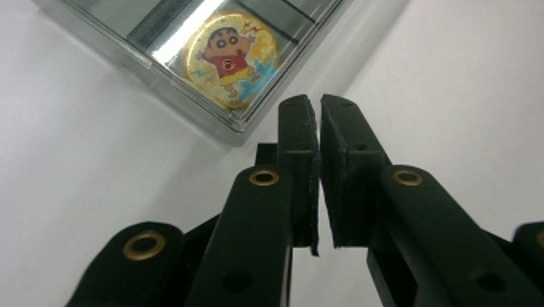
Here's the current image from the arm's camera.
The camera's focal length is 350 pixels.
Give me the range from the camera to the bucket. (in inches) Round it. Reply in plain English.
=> I can't spot any bucket.
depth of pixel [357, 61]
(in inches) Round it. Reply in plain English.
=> The camera is 7 inches from pixel [357, 61].
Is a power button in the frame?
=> no
